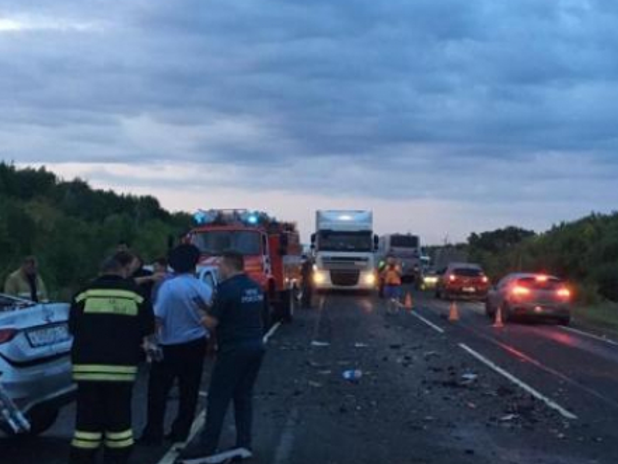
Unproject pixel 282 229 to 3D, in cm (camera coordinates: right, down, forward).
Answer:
(-70, -7, 2886)

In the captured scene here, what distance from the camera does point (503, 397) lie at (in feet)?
47.0

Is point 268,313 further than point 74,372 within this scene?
Yes

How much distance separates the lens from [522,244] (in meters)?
76.3

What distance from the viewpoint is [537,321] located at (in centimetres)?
3231

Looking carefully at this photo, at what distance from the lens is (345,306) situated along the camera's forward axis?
3837cm

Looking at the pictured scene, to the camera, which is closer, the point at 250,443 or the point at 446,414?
the point at 250,443

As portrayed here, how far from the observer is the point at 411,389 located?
49.8ft

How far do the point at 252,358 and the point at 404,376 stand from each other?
295 inches

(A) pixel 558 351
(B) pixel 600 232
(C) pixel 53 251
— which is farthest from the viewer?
(B) pixel 600 232

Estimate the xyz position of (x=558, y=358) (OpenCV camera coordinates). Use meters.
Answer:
(4.81, 2.43, 20.41)

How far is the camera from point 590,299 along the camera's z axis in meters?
52.2

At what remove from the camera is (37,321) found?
999 centimetres

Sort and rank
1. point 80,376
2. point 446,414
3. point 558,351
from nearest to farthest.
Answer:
point 80,376
point 446,414
point 558,351

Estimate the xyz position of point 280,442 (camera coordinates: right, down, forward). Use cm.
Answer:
(-27, 208, 1063)

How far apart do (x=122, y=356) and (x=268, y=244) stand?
1708cm

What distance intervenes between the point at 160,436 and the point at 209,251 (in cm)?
1426

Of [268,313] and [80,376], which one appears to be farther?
[268,313]

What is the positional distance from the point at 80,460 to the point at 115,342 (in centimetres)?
107

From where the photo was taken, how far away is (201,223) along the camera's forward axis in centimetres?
2616

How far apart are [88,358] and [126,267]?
956 millimetres

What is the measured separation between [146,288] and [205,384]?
4344 millimetres

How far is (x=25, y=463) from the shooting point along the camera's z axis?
959 cm
